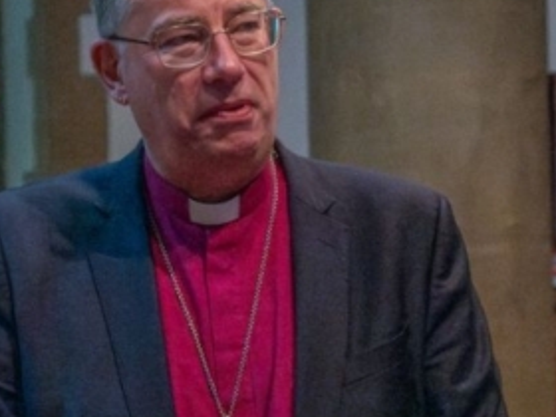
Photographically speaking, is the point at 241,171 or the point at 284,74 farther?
the point at 284,74

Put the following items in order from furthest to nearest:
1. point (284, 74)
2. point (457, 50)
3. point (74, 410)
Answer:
point (284, 74) → point (457, 50) → point (74, 410)

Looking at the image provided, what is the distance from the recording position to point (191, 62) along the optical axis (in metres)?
2.06

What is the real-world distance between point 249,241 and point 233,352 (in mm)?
122

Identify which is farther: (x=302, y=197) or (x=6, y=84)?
(x=6, y=84)

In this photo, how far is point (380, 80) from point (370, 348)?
3.08 metres

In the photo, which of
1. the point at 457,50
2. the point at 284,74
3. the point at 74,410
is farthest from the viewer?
the point at 284,74

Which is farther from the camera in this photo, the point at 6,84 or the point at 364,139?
the point at 6,84

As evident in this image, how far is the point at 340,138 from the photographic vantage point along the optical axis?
522cm

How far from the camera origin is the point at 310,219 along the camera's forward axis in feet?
7.14

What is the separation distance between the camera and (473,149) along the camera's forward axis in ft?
16.9

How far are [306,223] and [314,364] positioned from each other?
15 centimetres

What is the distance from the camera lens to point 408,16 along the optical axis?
201 inches

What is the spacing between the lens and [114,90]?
2.18 m

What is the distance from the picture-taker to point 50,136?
7.82 meters

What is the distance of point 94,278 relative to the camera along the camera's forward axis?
213 cm

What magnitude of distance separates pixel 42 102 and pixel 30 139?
0.29m

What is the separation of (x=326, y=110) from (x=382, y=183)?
3034 millimetres

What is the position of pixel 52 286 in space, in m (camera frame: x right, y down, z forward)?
(-0.21, 0.07, 2.12)

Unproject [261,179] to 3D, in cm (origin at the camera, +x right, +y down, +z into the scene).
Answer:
(-2, -3, 220)

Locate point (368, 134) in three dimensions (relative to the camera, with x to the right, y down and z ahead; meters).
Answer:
(0.21, -0.17, 5.18)

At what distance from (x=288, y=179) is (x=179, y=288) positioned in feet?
0.50

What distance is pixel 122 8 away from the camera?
210cm
